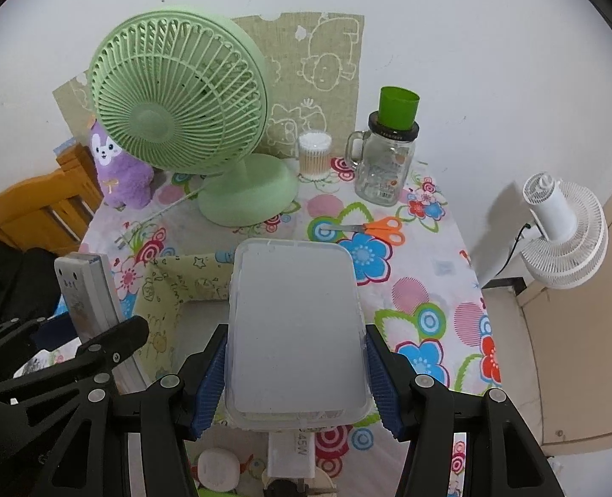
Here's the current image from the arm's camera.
Operator: What depth would a depth sensor at the camera report for the surface at (336, 81) in millimetres? Digits only.
Robot: 381
Operator: What depth would a depth sensor at the camera report for the surface at (297, 258) in millimetres? Digits only.
Robot: 122
Operator: What depth would a depth sensor at the camera report for the surface at (129, 284) in millimetres? Digits only.
Robot: 342
Operator: What depth would a depth sensor at the camera report for the surface at (417, 160) in millimetres? Digits only.
Robot: 508
Operator: What depth would a depth sensor at the camera report for the surface at (288, 443) in millimetres? Digits only.
Robot: 204
Operator: What depth would a depth sensor at the camera report for the surface at (347, 274) in millimetres? Digits only.
Robot: 121
Operator: depth of the surface at (260, 244)
Answer in millimetres. Digits only.
Robot: 125
